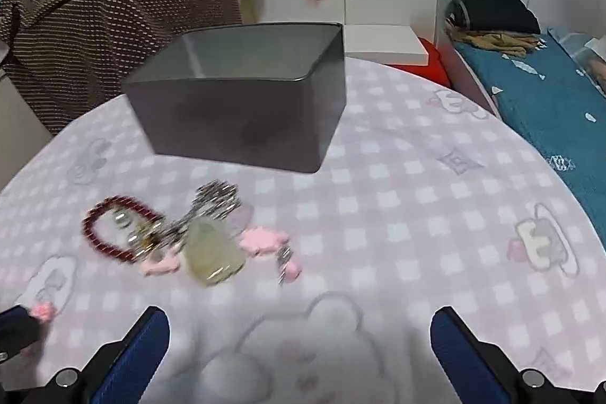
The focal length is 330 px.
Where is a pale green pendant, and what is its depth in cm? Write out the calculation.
Location: (215, 257)
Edge pixels: (187, 265), (228, 235)
Apparent span = √((228 - 187)² + (265 - 235)²) = 51 px
True span ≈ 2.8 cm
Depth = focal length × true span / apparent span = 330 × 2.8 / 51 = 18.1 cm
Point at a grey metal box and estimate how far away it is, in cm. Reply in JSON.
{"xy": [253, 94], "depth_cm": 17.0}
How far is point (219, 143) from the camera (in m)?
0.212
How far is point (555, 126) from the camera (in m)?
0.617
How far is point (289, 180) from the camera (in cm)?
20.8
